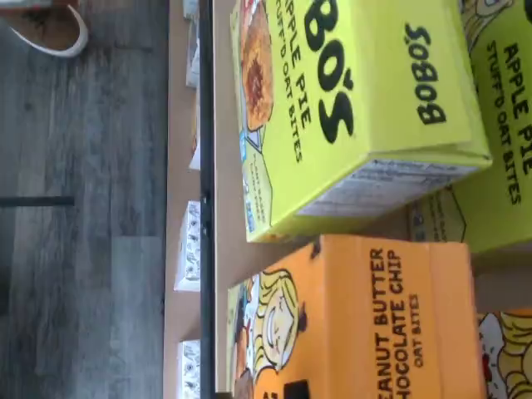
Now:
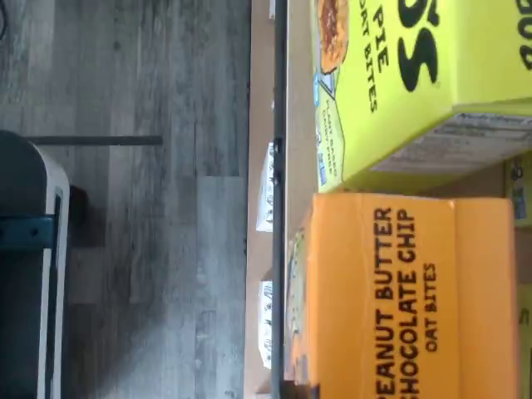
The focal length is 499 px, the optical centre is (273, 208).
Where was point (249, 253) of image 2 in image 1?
[167, 315]
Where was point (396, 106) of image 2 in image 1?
[319, 156]
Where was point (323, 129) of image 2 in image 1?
[251, 180]
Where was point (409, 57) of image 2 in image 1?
[329, 115]
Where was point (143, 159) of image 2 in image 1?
[53, 220]
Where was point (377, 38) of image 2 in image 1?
[300, 100]
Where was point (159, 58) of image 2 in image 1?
[73, 119]
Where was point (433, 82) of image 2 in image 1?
[350, 135]
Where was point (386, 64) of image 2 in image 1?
[308, 121]
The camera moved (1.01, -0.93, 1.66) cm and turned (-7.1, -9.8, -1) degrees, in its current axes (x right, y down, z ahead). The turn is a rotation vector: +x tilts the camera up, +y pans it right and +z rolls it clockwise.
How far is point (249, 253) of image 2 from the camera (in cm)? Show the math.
Match in image 1: (167, 315)
Lens distortion: small
Corrected for the turn = (167, 315) rotated by (7.1, 9.8, 1) degrees = (254, 249)
Shift in x = 254 - 249 = 5 px, too small to triangulate
Depth by eye ≈ 91.7 cm
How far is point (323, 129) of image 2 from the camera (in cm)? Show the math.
Match in image 1: (251, 180)
Lens distortion: small
Corrected for the turn = (251, 180) rotated by (7.1, 9.8, 1) degrees = (338, 117)
Shift in x = 338 - 323 = 15 px
Pixels from centre = 338 - 273 = 65 px
Depth = (focal length · move right - pixels from centre · move ahead) / shift = (499 · 1.01 - 65 · 1.66) / 15 = (503.99 - 107.9) / 15 = 396.09 / 15 = 26.4 cm
